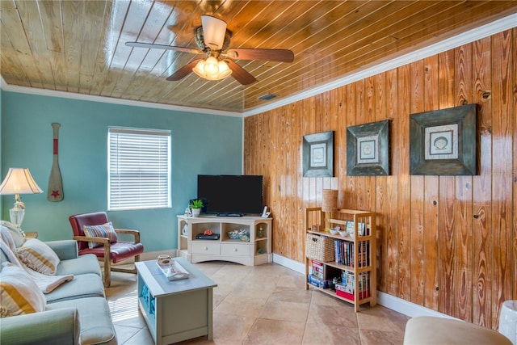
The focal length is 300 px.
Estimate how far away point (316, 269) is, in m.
3.43
